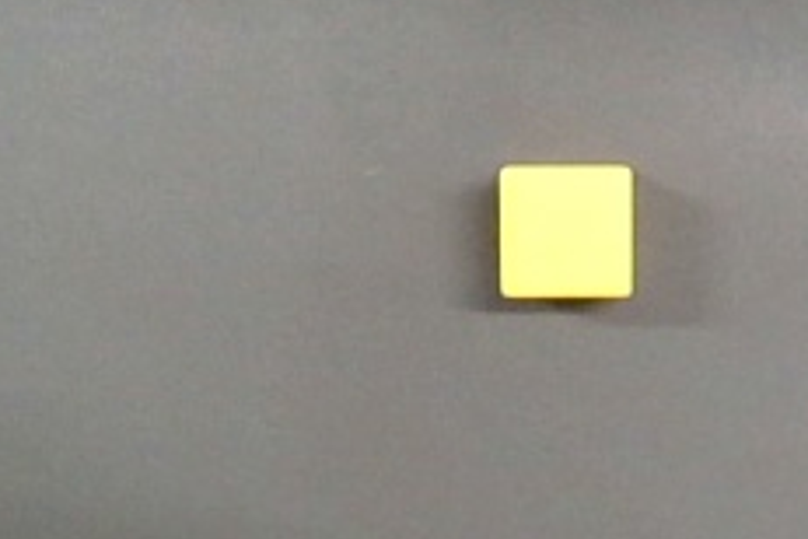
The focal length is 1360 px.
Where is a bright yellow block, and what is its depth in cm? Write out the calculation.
Position in the image: (561, 215)
Edges: (566, 166), (566, 299)
Apparent size = 299 - 166 = 133 px
Real size ≈ 5.1 cm
Distance = focal length * real size / apparent size = 1360 * 5.1 / 133 = 52.2 cm
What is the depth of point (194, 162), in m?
0.56
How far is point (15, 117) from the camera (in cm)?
56.2
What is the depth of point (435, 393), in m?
0.58
